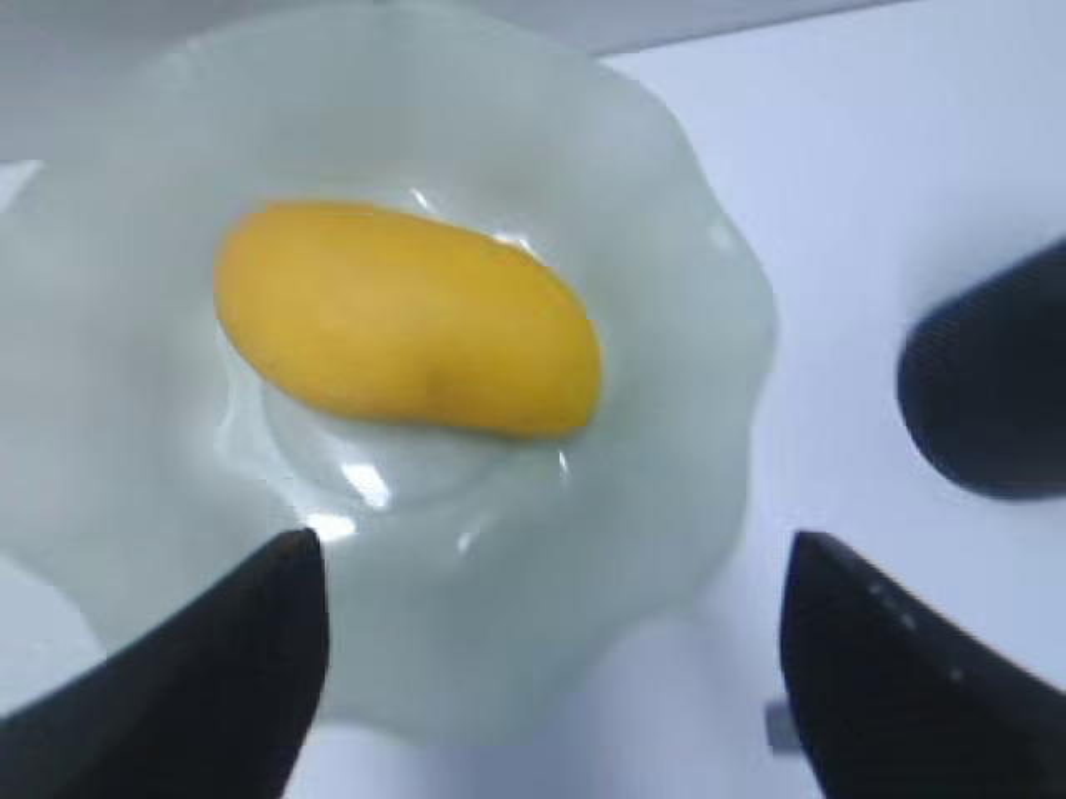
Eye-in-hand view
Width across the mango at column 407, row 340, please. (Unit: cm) 5.9
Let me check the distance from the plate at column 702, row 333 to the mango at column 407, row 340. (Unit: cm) 8.6
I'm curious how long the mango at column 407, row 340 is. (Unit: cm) 10.7
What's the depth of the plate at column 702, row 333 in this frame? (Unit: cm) 23.9
